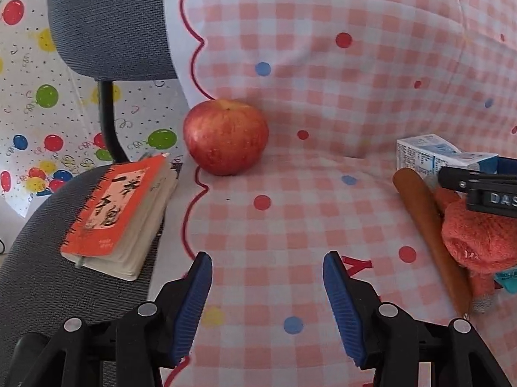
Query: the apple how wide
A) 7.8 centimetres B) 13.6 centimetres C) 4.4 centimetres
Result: A
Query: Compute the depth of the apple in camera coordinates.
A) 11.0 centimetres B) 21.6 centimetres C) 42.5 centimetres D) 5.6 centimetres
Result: B
